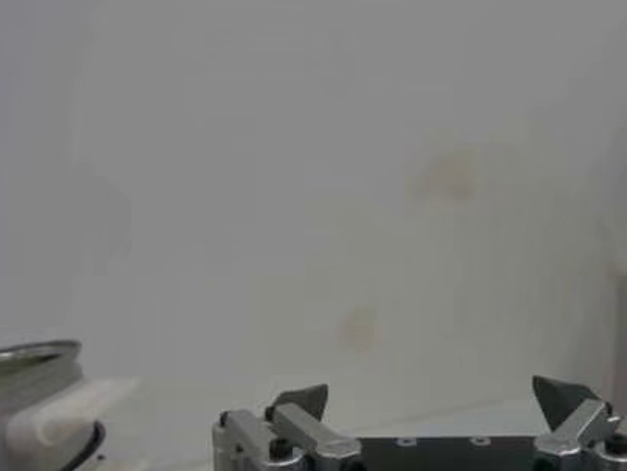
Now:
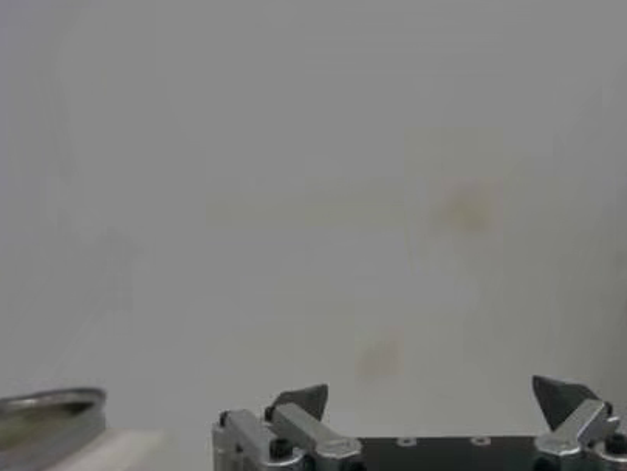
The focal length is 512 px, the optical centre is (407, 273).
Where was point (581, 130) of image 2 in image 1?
[566, 97]
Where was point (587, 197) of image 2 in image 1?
[570, 164]
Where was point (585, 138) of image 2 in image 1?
[570, 105]
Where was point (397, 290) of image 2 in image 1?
[379, 254]
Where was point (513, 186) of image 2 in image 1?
[496, 152]
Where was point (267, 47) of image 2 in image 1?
[248, 2]
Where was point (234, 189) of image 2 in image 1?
[214, 149]
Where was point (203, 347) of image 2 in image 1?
[183, 309]
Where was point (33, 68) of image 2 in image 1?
[2, 17]
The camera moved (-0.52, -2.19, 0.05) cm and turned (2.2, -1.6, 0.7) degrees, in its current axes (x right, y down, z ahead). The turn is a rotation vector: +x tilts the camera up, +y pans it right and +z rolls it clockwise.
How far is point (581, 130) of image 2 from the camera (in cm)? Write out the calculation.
Same point in image 1: (566, 97)
Lens distortion: small
With the camera's turn undone = (566, 97) rotated by (-2.2, 1.6, -0.7) degrees = (578, 115)
Shift in y = 115 - 130 = -15 px
Pixels from centre = 115 - 273 = -158 px
Depth = (focal length * move down - pixels from centre * move ahead) / shift = (512 * (-2.19) - (-158) * 0.05) / (-15) = (-1121.28 - (-7.9)) / (-15) = -1113.38 / (-15) = 74.2 cm
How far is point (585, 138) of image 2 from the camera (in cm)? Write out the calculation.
Same point in image 1: (570, 105)
Lens distortion: small
With the camera's turn undone = (570, 105) rotated by (-2.2, 1.6, -0.7) degrees = (582, 123)
Shift in y = 123 - 138 = -15 px
Pixels from centre = 123 - 273 = -150 px
Depth = (focal length * move down - pixels from centre * move ahead) / shift = (512 * (-2.19) - (-150) * 0.05) / (-15) = (-1121.28 - (-7.5)) / (-15) = -1113.78 / (-15) = 74.3 cm
